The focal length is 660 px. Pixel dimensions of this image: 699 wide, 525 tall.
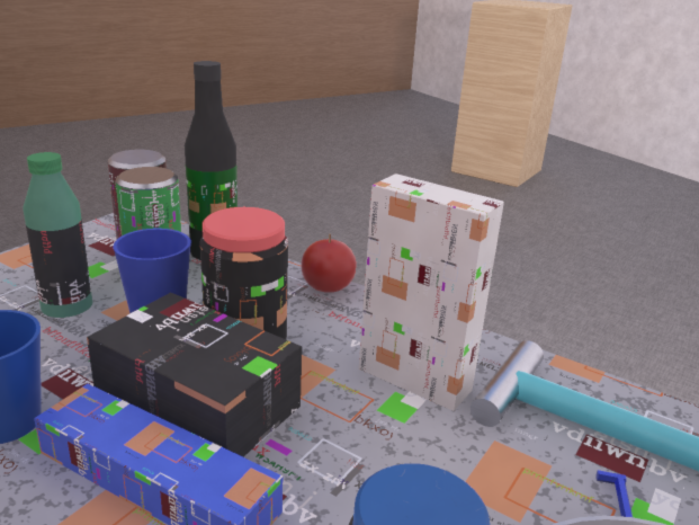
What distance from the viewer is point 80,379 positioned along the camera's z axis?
0.58 metres

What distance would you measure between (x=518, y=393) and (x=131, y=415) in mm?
323

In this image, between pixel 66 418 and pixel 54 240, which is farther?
pixel 54 240

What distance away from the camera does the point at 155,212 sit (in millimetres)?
701

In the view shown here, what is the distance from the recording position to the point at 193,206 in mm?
779

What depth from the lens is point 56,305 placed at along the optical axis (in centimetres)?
66.5

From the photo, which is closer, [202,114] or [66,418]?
[66,418]

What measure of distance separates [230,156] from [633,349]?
149.1 cm

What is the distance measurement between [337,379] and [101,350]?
207 mm

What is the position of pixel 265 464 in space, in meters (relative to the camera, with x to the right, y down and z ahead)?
(-0.065, 0.154, 0.503)

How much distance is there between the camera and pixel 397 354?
0.59m

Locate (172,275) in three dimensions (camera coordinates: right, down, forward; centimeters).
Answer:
(-16.6, 1.2, 61.6)

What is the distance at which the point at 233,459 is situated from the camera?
0.46m

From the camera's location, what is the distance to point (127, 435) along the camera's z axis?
47.1 centimetres

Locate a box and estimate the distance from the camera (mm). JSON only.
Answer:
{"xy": [199, 371], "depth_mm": 499}

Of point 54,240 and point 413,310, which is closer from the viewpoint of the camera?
point 413,310

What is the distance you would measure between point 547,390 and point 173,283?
0.35 meters

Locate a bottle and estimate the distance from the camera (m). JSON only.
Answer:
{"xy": [56, 239], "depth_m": 0.634}

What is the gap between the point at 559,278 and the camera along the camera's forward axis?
224.0cm
